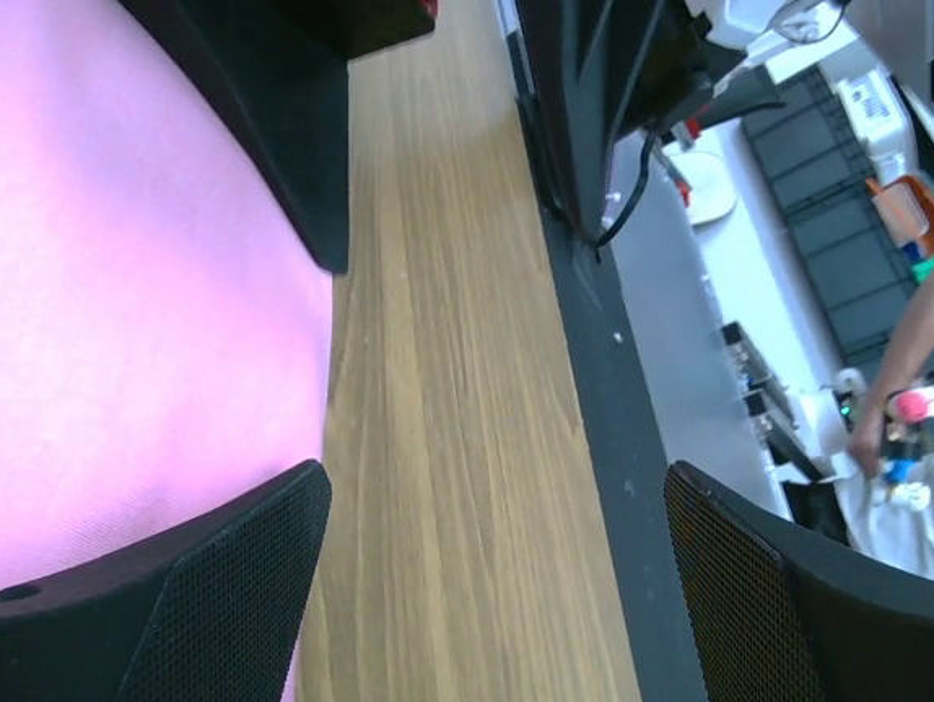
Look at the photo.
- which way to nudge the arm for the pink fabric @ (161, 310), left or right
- Hmm, left.
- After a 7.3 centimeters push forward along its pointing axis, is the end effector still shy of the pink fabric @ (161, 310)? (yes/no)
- no
